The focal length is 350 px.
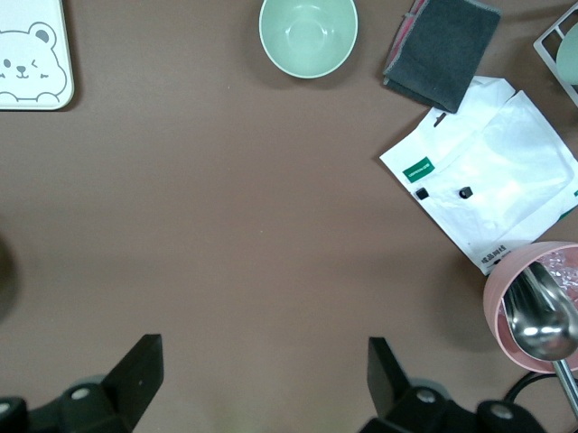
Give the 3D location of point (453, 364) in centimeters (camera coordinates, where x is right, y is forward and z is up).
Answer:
(28.2, 60.2, -25.5)

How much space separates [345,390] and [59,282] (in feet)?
1.67

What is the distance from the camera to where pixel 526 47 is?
477 mm

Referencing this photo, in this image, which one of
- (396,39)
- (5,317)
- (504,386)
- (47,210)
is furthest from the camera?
(504,386)

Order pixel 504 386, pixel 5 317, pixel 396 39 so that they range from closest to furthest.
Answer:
pixel 396 39 < pixel 5 317 < pixel 504 386

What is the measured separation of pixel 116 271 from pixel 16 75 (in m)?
0.30

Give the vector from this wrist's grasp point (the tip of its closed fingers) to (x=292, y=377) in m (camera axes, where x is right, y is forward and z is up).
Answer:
(0.012, 0.437, -0.216)

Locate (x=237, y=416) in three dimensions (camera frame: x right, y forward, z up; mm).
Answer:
(-95, 619, -354)

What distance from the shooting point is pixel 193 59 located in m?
0.47

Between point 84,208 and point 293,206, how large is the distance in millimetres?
314

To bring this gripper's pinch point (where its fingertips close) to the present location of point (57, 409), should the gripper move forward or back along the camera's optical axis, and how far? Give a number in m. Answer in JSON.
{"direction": "back", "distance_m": 0.065}

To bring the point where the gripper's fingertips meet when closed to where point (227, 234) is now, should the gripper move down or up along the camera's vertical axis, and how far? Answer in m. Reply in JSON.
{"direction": "up", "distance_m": 0.035}

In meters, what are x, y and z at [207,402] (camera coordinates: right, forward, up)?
(-0.148, 0.611, -0.325)

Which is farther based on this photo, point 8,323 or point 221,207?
point 8,323

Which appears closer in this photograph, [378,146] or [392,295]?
[378,146]

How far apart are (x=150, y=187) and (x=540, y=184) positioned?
22.87 inches

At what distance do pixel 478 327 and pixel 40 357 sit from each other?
0.74 m

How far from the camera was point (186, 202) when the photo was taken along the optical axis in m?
0.52

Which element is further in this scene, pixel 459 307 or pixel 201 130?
pixel 459 307

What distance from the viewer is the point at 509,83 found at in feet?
1.60

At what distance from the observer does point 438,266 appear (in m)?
0.56

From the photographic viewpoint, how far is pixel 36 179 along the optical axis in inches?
20.07

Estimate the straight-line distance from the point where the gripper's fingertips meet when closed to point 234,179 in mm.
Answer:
377

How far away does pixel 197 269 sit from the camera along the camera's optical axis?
0.55 metres

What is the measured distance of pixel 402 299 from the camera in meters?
0.57

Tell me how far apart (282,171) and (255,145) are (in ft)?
0.18

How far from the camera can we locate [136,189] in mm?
516
